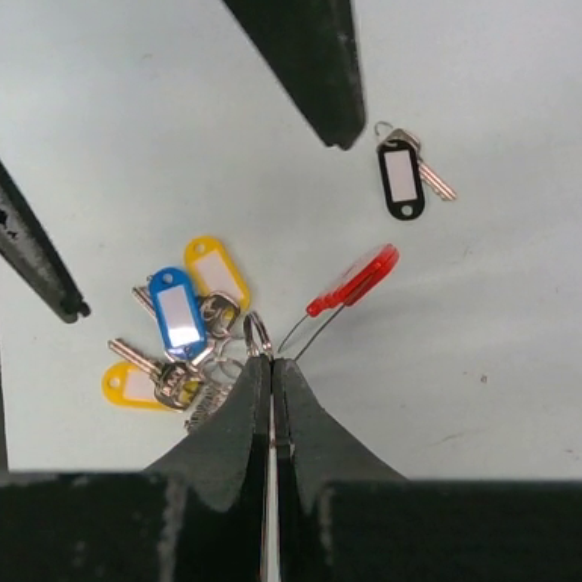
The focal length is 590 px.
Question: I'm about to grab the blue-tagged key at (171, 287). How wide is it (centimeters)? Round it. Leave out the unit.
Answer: 2

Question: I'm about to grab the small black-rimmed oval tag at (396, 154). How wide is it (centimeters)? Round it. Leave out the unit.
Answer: 2

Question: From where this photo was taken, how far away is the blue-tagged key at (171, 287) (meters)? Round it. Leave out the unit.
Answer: 0.31

